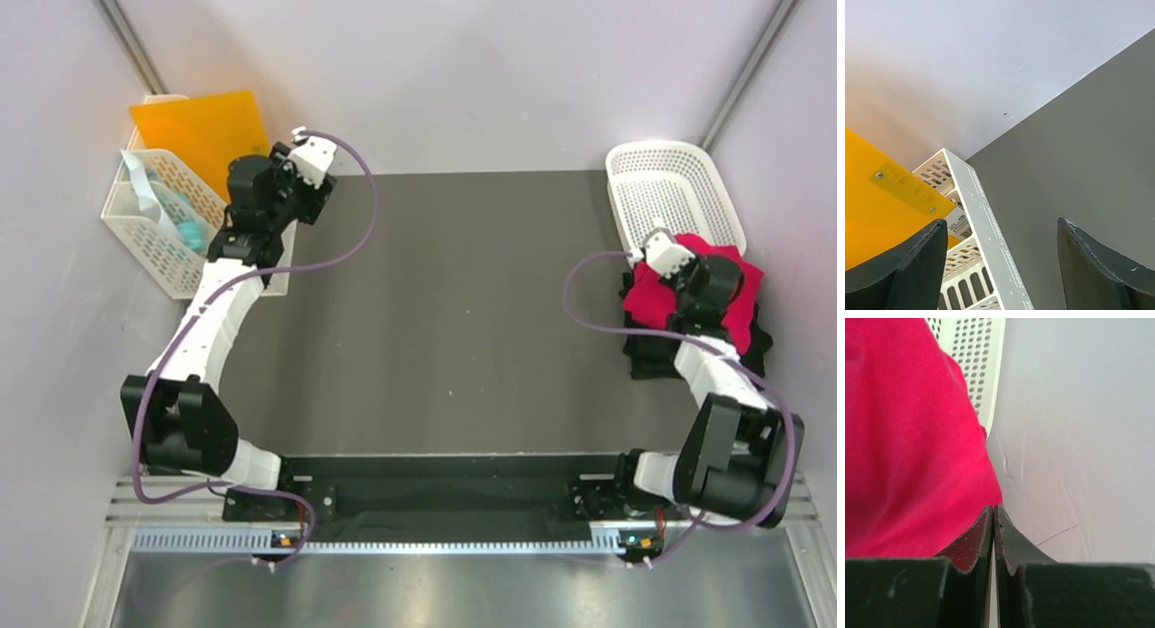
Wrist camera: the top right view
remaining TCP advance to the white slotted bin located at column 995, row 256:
11.1 cm
